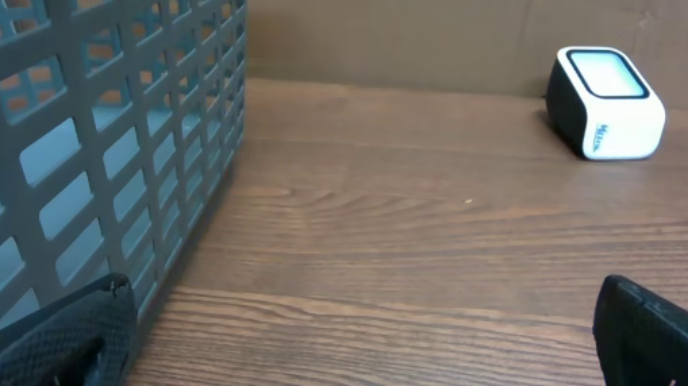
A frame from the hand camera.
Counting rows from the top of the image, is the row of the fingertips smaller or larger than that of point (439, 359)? smaller
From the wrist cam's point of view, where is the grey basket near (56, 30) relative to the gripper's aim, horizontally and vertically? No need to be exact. left: 91 millimetres, then up: 45 millimetres
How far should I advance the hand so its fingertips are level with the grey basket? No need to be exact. 62 millimetres
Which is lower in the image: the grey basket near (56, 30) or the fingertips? the fingertips
